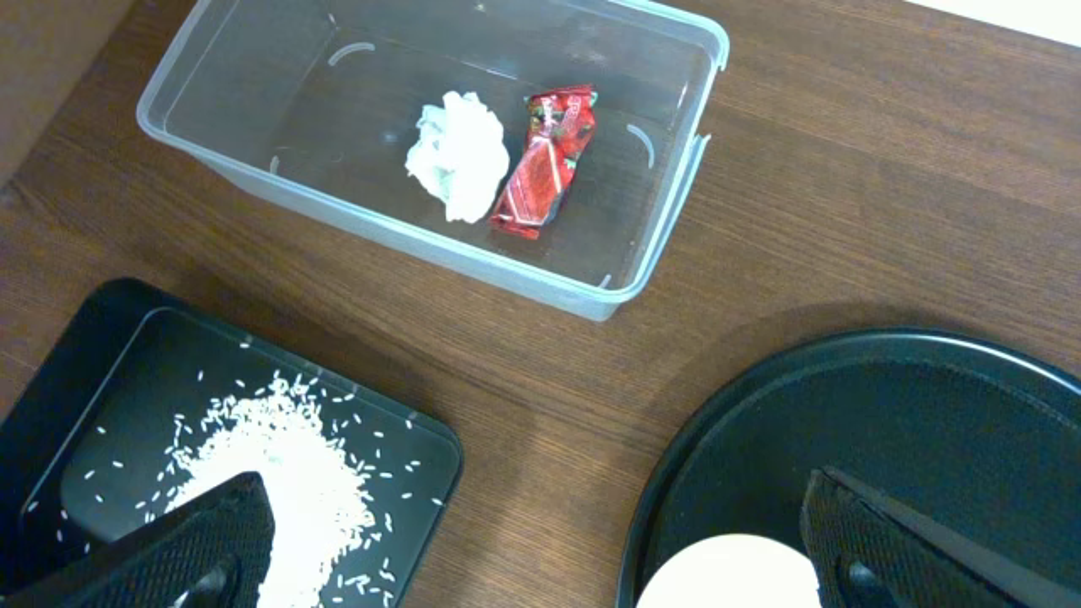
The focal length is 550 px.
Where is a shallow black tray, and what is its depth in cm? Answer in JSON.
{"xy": [929, 411], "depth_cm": 35.1}
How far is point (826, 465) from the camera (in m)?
0.344
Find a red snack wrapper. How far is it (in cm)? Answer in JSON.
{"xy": [561, 108], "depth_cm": 39.4}
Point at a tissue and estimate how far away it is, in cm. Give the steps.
Position in the image: (460, 159)
Edges: (424, 186), (499, 123)
Apparent size = sqrt((499 - 424)^2 + (186 - 123)^2) = 98 px
Real size ≈ 6.8 cm
Distance from the camera = focal length * real size / apparent size = 550 * 6.8 / 98 = 38.2 cm
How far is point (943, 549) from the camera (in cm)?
6.5
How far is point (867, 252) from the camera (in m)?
0.387
